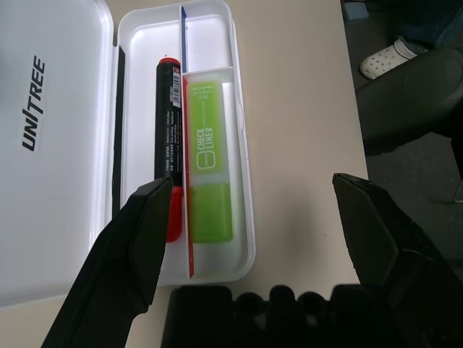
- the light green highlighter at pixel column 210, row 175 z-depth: 6.8 inches
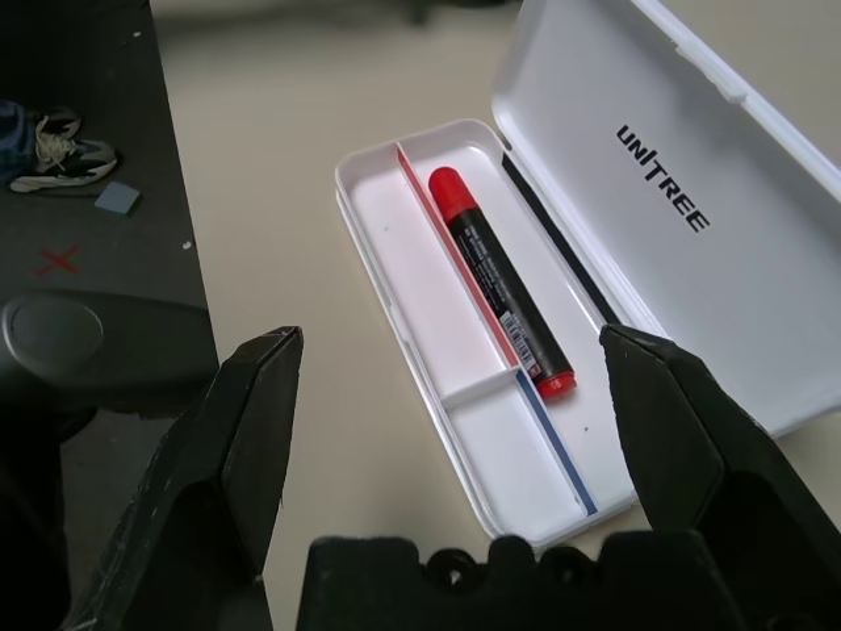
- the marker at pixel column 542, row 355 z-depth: 7.9 inches
